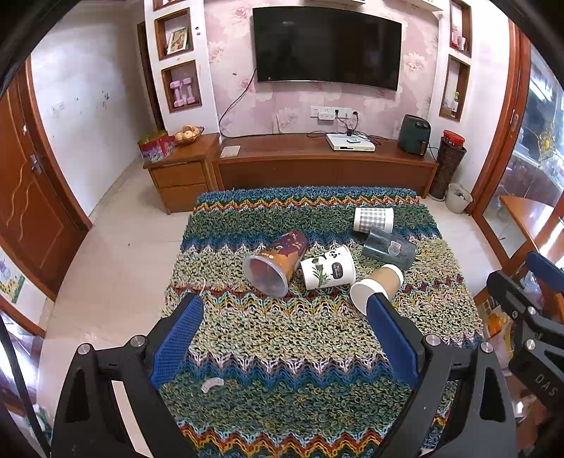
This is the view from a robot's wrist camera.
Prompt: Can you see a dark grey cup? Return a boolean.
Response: True

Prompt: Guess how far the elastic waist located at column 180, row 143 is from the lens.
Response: Not in this picture

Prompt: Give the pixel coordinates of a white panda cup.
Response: column 328, row 268

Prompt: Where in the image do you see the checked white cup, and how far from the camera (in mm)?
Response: column 374, row 219, 422 mm

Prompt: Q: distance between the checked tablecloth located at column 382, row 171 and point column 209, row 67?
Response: Not found

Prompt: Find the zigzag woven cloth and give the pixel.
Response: column 282, row 338

